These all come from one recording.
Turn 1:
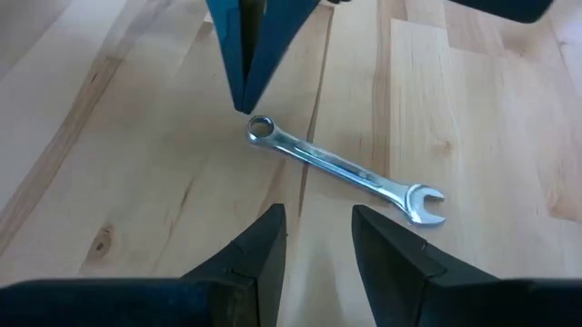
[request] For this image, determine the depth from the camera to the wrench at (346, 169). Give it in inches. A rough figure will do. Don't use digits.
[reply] Six inches
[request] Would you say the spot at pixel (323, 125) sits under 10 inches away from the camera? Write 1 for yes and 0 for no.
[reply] 1
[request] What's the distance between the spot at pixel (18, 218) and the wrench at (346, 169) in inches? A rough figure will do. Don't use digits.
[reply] Six inches
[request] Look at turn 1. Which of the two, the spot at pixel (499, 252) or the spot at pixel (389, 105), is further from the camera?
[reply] The spot at pixel (389, 105)
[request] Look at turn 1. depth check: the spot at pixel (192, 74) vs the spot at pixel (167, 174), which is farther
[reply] The spot at pixel (192, 74)
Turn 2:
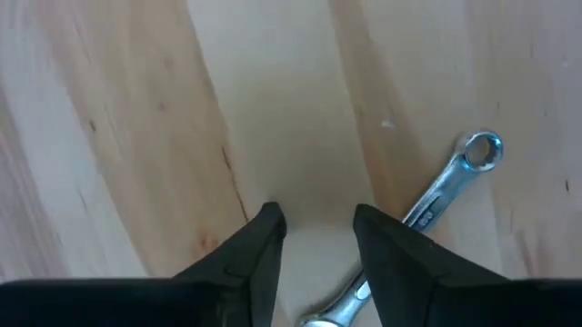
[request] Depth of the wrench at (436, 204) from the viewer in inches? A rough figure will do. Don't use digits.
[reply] Four inches
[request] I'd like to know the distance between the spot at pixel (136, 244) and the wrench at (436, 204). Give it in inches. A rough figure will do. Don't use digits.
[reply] Four inches
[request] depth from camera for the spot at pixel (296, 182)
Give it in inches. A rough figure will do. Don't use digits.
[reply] Four inches
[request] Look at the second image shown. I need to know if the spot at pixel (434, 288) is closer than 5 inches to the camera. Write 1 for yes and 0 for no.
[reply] 1
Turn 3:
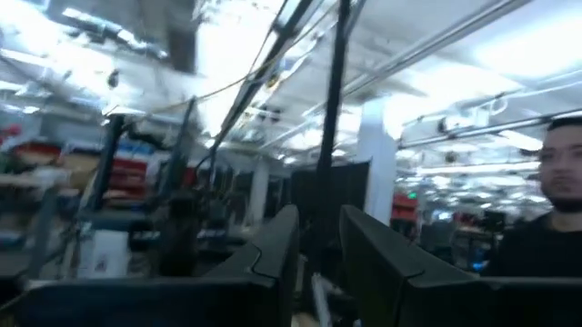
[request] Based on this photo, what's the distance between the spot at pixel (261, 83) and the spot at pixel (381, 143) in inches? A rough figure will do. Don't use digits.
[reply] Eighty inches
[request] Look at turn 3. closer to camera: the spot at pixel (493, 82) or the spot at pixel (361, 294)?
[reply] The spot at pixel (361, 294)
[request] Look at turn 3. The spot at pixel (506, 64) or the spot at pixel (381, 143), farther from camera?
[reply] The spot at pixel (381, 143)
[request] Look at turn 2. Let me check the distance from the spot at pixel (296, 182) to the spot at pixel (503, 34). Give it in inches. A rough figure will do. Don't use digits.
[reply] Three inches
